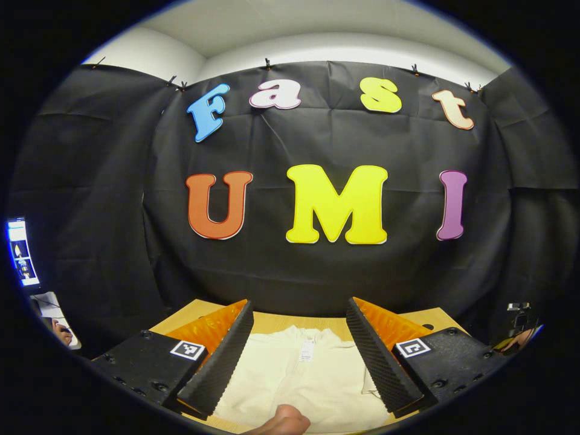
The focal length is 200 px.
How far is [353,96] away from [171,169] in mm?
862

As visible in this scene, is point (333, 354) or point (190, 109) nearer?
point (333, 354)

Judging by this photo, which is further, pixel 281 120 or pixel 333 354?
pixel 281 120

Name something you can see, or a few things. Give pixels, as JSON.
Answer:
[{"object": "garment", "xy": [304, 374]}]

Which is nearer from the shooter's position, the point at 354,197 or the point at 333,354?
the point at 333,354

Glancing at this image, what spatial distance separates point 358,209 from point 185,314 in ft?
2.657

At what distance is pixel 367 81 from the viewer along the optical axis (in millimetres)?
576

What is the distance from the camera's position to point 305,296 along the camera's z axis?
25.85 inches

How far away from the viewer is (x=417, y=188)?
0.551 m

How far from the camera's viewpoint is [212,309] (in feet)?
2.257

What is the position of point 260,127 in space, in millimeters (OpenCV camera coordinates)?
(-123, -403, 685)

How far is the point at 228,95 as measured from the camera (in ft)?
2.337

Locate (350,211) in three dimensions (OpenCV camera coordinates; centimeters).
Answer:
(19.4, -2.1, 59.6)

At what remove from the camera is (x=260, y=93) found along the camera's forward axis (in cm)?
67.5

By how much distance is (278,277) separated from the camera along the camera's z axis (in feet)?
2.201

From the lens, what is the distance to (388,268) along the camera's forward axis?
587 millimetres

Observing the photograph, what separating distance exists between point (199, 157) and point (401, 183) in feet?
2.667

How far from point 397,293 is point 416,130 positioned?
0.717 meters
